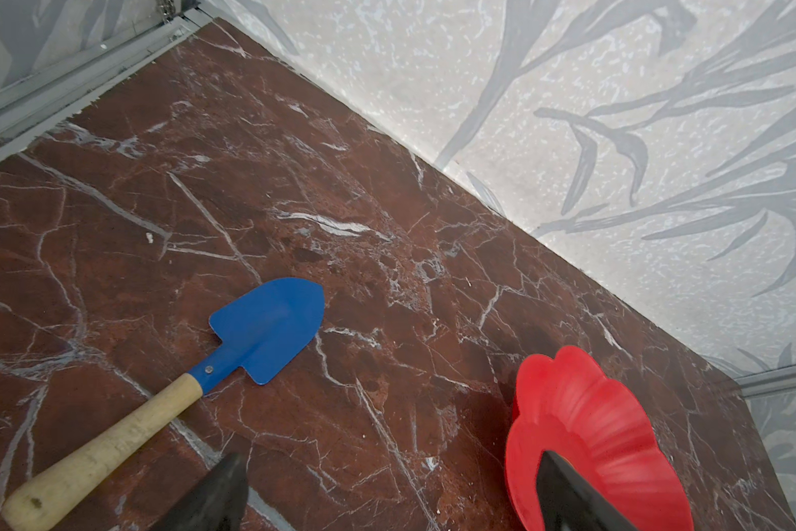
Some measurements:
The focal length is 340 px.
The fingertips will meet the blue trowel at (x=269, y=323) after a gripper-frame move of 9.3 cm to the left, 6.4 cm down and 16.5 cm forward.
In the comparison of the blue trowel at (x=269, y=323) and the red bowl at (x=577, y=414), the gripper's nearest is the blue trowel.
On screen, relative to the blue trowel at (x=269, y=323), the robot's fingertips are lower.
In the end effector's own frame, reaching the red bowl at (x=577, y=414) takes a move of 21.8 cm to the right, 22.2 cm down and 22.2 cm forward.
